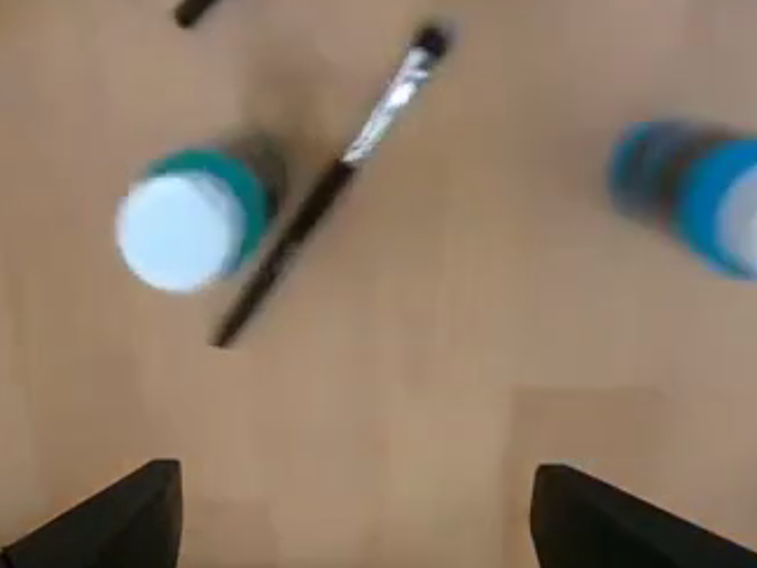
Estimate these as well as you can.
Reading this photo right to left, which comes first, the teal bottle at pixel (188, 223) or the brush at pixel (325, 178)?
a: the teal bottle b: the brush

b

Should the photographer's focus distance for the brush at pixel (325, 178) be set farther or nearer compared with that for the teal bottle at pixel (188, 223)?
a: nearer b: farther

b

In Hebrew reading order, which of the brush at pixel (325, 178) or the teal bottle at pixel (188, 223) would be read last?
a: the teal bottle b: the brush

a

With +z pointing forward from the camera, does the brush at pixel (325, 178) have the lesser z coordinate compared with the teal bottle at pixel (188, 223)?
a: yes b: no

b

